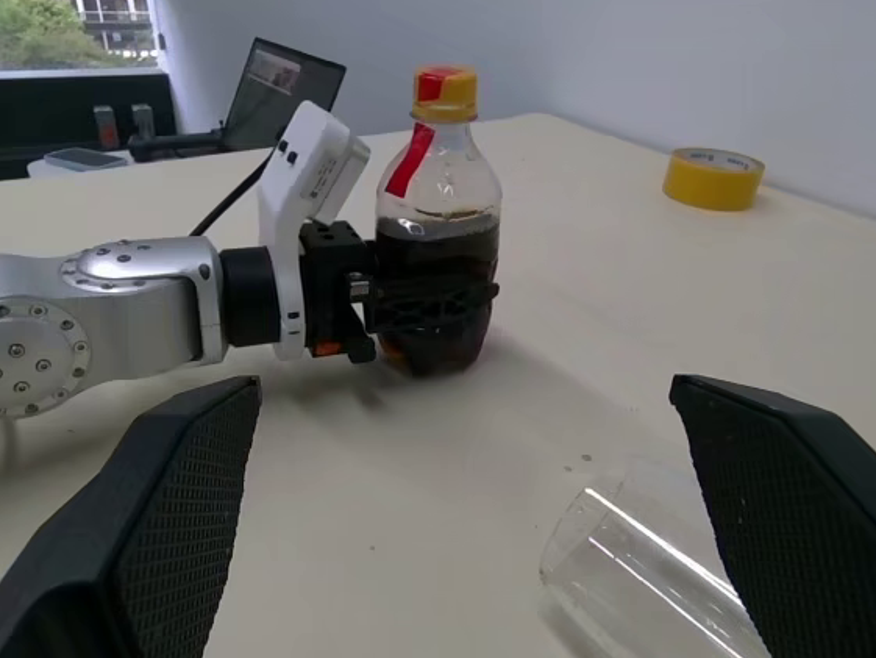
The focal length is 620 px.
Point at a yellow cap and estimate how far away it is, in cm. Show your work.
Pixel: (445, 86)
Edge pixels: (416, 94), (475, 94)
Apparent span = 475 - 416 = 59 px
True span ≈ 2.8 cm
Depth = focal length × true span / apparent span = 620 × 2.8 / 59 = 29.4 cm
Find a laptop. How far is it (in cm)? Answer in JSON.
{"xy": [281, 77], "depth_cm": 91.2}
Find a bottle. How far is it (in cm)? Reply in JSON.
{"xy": [438, 191], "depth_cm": 30.1}
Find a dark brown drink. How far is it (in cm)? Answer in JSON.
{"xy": [441, 249], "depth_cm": 30.6}
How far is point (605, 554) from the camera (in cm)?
25.0
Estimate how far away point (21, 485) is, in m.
0.270
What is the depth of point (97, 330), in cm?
25.5
